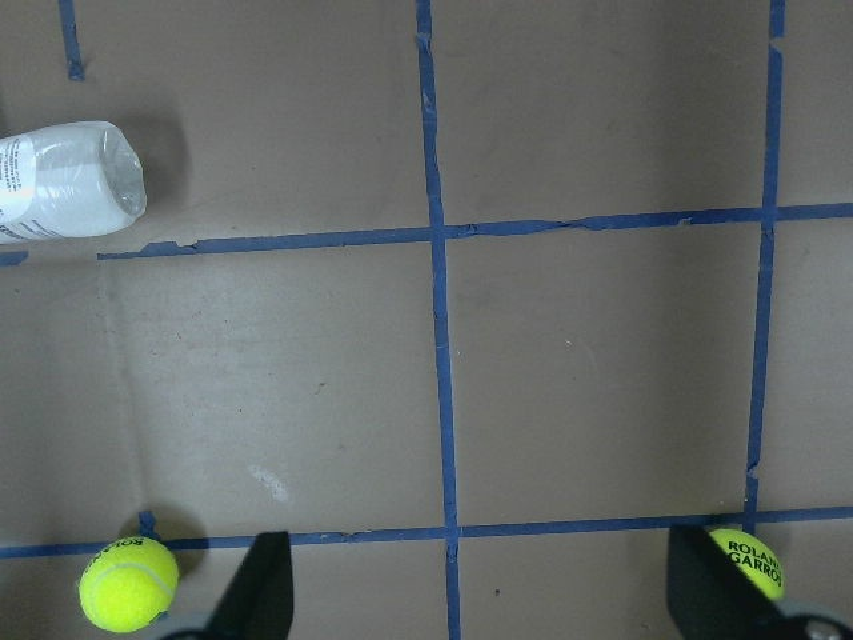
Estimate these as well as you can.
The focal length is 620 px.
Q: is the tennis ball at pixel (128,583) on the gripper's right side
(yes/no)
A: no
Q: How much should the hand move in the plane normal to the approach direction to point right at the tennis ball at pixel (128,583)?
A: It's 230 mm left and 157 mm down in the gripper's frame.
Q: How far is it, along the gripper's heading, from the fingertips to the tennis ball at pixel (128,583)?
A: 270 mm more.
